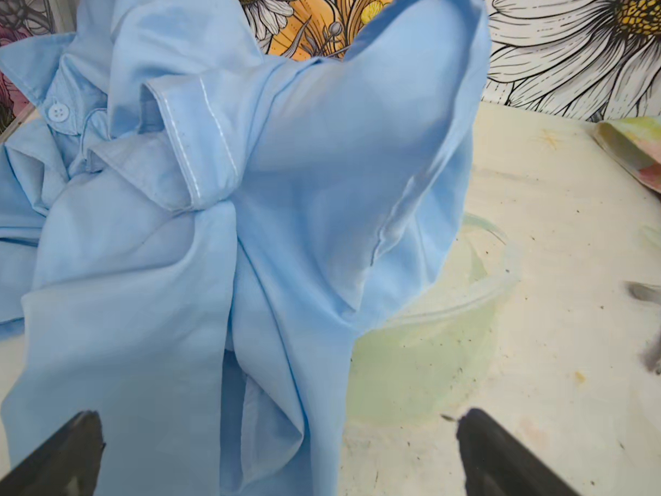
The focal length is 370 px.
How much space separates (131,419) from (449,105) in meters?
0.17

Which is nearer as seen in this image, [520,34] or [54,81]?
[54,81]

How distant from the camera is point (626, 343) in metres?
0.30

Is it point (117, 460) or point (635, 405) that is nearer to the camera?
point (117, 460)

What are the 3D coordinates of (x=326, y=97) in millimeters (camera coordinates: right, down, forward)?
(-2, -46, 116)

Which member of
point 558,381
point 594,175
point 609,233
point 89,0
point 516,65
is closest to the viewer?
point 89,0

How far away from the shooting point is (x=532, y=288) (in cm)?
31.1

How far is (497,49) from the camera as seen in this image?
0.45 meters

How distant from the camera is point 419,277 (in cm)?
19.6

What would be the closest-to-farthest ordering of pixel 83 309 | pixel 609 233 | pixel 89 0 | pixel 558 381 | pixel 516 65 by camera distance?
pixel 83 309 → pixel 89 0 → pixel 558 381 → pixel 609 233 → pixel 516 65

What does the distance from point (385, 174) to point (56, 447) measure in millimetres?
108

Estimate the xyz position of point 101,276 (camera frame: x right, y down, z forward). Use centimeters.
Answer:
(-10.5, 1.2, 15.5)

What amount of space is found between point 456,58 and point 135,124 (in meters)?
0.17

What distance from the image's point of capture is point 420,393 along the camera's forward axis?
0.792 ft

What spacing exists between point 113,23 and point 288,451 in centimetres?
23.6

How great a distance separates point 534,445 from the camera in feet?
0.80

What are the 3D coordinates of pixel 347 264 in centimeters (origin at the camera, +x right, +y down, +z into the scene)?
(0.6, 0.5, 14.6)

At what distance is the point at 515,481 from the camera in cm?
8.4

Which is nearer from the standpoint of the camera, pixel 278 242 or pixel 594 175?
pixel 278 242

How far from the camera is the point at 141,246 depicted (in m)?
0.16

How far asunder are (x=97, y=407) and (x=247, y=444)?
68 mm

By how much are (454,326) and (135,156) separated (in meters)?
0.23

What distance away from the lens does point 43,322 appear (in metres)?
0.13
